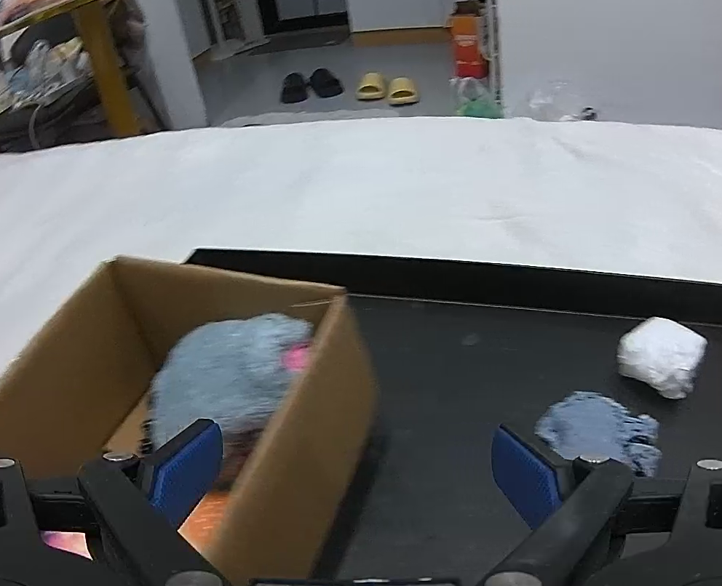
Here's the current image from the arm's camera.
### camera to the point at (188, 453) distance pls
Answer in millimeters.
~113 mm

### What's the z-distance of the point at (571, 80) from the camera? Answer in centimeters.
~125.0 cm

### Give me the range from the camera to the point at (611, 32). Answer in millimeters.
~1136 mm

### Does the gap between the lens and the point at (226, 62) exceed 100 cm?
yes

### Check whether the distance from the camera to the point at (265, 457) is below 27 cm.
yes

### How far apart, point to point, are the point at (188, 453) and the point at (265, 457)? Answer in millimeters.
~54 mm

